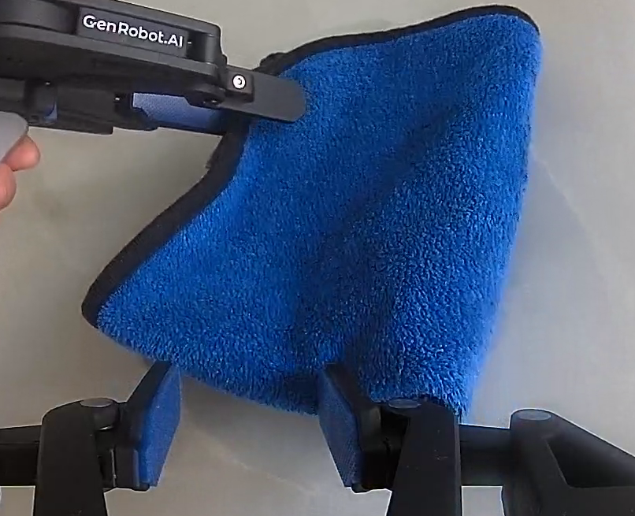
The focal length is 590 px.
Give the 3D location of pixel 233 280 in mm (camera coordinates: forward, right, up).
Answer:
(232, -33, -9)

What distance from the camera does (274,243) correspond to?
240 millimetres

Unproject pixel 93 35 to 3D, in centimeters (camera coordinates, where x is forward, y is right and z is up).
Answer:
(16.9, -7.0, 7.1)

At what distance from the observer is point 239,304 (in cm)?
22.4

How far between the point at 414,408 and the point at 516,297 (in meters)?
0.124

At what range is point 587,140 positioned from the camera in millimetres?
244

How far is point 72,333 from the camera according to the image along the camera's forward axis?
28.9 cm

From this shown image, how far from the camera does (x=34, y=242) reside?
36.1cm

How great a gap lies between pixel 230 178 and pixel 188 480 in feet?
0.438

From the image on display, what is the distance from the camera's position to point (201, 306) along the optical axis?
0.226 metres

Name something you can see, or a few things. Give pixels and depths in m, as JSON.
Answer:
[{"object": "blue fleece towel", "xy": [348, 210], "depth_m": 0.232}]

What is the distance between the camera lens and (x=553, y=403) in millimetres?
178

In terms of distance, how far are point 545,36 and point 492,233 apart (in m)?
0.165

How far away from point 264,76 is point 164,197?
121 mm

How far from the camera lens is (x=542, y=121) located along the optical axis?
0.261 meters

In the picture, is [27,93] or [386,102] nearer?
[27,93]

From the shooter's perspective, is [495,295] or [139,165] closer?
[495,295]

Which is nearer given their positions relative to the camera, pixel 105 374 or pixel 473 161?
pixel 473 161
